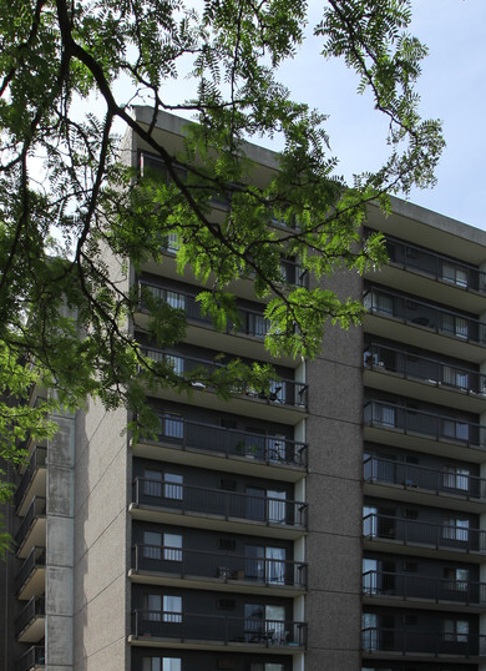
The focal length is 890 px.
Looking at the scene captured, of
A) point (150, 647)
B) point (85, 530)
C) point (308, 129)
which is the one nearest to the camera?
point (308, 129)

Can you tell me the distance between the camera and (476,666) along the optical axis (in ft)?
123

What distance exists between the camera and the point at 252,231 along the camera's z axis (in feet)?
26.8

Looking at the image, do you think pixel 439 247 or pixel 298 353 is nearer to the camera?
pixel 298 353

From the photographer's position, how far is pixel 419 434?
3702cm

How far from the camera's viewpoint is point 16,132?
23.6 ft

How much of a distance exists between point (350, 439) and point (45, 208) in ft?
92.7

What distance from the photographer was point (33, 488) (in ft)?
135

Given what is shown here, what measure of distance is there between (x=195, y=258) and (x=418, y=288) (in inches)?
1279

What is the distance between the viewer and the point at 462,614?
38.1 metres

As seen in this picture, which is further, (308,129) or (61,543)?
(61,543)

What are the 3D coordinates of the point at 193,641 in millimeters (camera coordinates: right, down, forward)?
(-1651, 10308, 29406)

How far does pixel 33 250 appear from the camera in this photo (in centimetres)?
790

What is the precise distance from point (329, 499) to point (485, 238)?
1505cm

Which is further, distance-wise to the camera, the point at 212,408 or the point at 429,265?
the point at 429,265

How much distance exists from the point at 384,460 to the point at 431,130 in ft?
95.2

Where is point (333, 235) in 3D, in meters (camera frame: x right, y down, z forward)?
(0.79, -0.88, 7.97)

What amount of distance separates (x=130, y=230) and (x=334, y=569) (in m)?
27.3

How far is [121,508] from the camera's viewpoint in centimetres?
3005

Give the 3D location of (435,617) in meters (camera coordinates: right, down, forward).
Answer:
(8.06, 11.81, 36.95)

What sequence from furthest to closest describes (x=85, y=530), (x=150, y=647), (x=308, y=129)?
(x=85, y=530)
(x=150, y=647)
(x=308, y=129)

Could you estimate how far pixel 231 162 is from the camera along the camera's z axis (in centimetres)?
773

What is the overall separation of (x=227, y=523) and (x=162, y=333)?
24.0 meters
